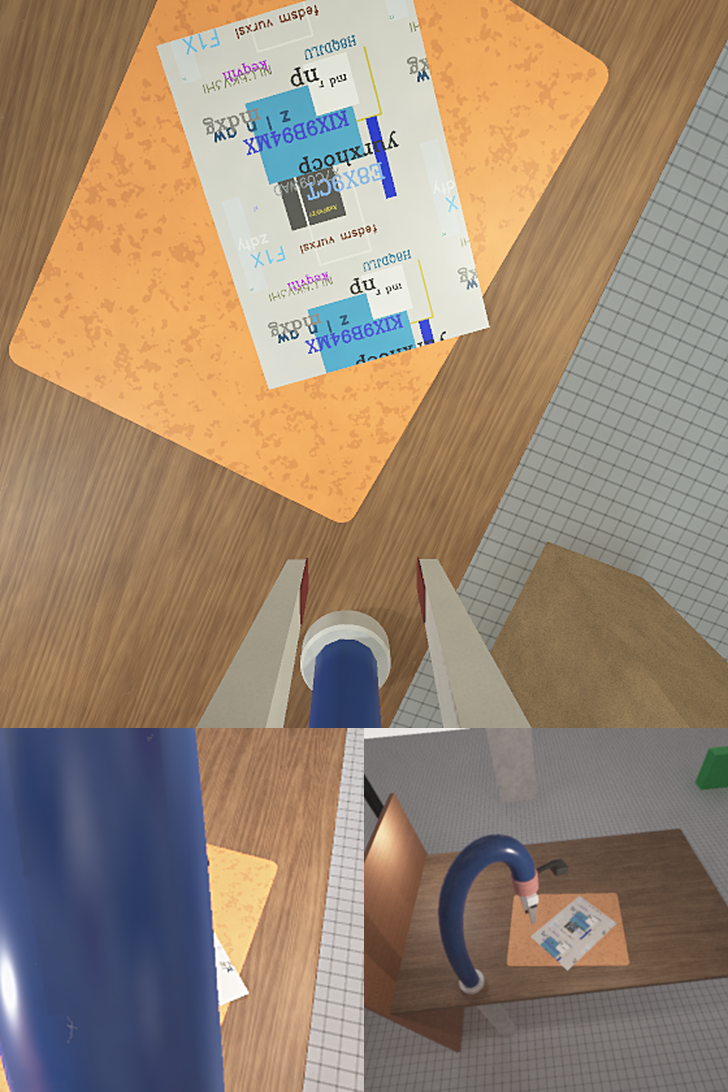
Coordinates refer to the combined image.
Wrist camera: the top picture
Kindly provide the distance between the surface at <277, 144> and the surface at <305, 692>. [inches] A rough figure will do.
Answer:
About 21 in.
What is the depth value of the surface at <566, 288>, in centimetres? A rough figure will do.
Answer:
About 41 cm.
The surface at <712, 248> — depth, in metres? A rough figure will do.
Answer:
About 1.22 m.
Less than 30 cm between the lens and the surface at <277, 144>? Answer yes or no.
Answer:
No.
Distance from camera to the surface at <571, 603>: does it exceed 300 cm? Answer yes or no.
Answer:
No.
